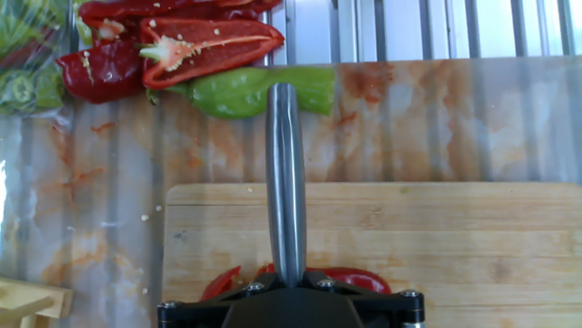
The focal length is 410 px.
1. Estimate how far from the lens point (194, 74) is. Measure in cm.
About 33.6 centimeters.
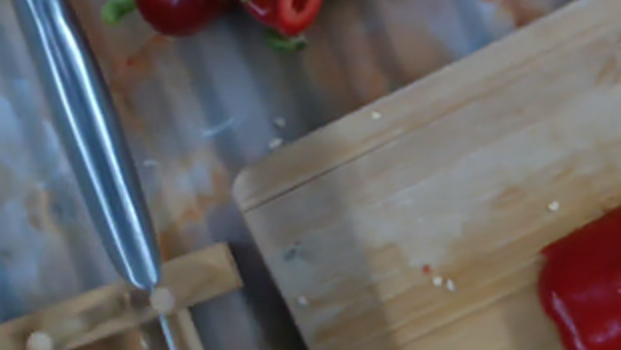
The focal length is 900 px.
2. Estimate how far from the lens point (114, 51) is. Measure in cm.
About 41.1 centimeters.
